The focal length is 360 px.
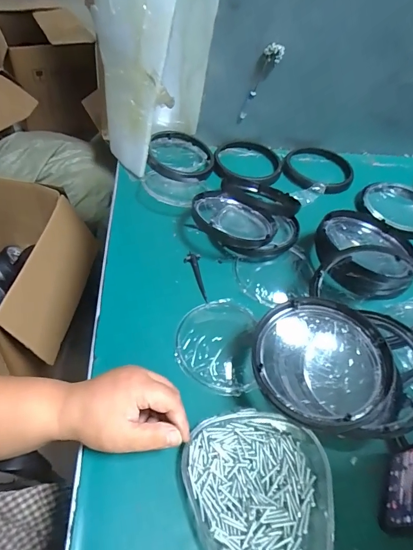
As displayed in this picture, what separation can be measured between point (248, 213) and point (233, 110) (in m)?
0.24

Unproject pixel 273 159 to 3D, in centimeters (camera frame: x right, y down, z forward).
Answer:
(13.9, -24.8, 77.6)

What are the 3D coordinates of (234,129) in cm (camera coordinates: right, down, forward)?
(5.6, -30.6, 74.9)

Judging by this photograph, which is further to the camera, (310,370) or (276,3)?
(276,3)

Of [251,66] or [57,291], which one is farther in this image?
[57,291]

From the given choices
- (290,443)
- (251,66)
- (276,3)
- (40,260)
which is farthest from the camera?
(40,260)

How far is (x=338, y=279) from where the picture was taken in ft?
1.67

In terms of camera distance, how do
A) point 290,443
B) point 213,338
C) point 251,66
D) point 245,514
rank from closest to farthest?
1. point 245,514
2. point 290,443
3. point 213,338
4. point 251,66

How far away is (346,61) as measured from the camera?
669 millimetres

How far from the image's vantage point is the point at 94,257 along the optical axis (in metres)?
1.10

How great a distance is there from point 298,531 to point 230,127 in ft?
2.19

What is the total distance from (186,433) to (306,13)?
64.8 cm

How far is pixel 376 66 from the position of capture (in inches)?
26.96

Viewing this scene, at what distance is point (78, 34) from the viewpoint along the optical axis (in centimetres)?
200.2

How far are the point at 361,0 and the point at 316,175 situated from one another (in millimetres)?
300

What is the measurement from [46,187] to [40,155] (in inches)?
17.96

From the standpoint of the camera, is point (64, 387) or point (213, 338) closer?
point (64, 387)

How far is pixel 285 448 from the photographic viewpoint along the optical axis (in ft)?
1.30

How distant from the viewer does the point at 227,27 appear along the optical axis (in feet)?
1.91

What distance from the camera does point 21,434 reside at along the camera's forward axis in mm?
339

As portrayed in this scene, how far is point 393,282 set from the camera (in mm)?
510

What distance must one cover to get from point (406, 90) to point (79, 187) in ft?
3.51

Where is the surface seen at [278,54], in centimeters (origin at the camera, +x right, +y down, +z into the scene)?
(12.4, -38.8, 62.4)
